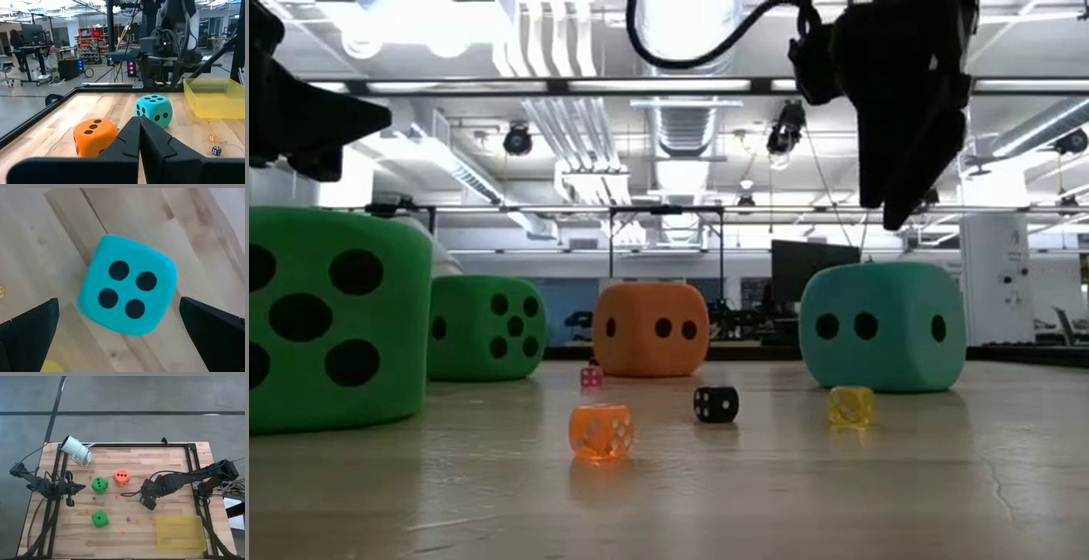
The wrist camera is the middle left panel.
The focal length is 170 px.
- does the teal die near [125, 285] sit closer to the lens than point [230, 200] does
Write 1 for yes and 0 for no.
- 1
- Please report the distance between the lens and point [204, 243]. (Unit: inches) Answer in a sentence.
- The depth of point [204, 243] is 9.0 in.
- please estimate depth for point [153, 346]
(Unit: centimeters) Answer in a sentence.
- Point [153, 346] lies at roughly 23.7 cm from the camera.
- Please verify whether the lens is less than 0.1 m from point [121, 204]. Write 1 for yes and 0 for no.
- 0
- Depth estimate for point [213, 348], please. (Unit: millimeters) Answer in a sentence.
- The distance from the camera to point [213, 348] is 84 mm.
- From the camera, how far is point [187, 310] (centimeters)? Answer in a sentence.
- Looking through the camera, point [187, 310] is about 10.3 cm away.
